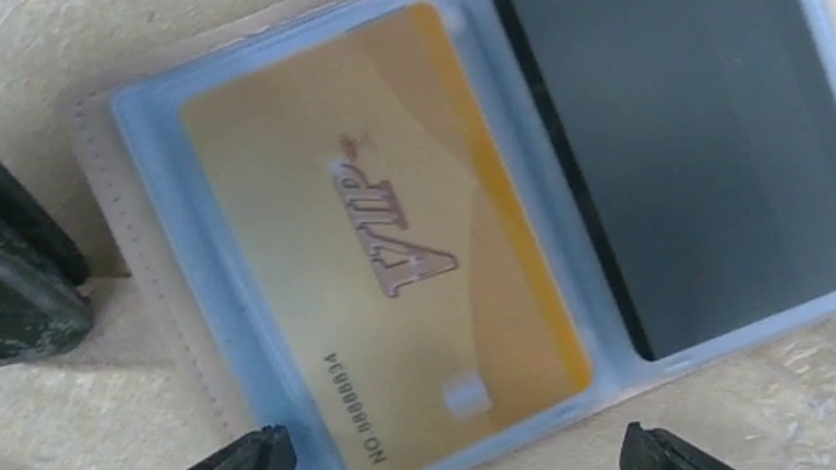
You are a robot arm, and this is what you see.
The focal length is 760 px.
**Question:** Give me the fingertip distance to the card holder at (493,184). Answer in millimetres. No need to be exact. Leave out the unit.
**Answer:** 56

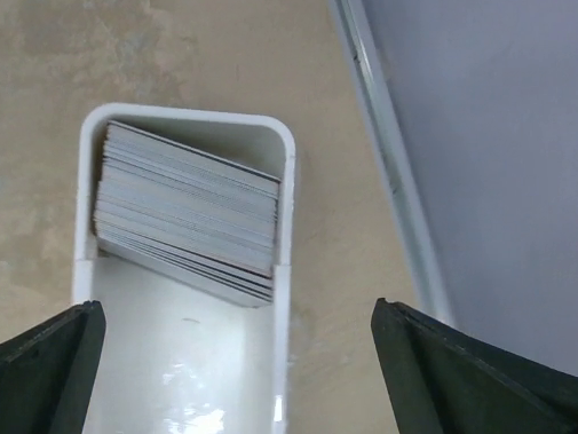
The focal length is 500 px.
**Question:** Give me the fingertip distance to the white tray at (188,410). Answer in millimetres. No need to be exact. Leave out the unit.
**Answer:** 154

